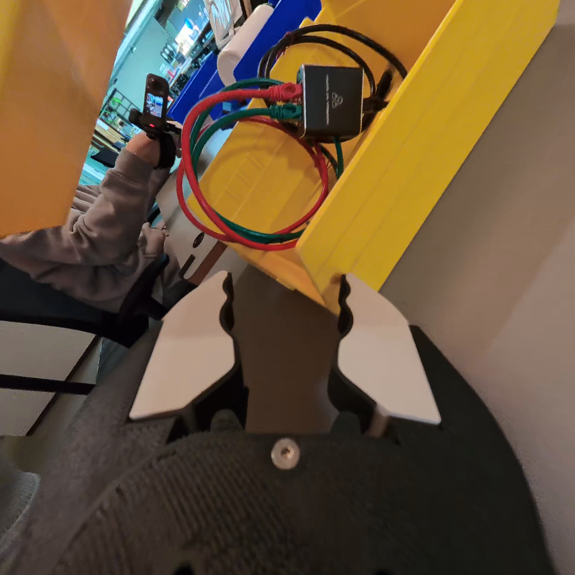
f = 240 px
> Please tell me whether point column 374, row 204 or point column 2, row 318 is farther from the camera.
Point column 2, row 318
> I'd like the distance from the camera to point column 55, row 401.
351.3 cm
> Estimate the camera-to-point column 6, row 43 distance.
11.1 cm
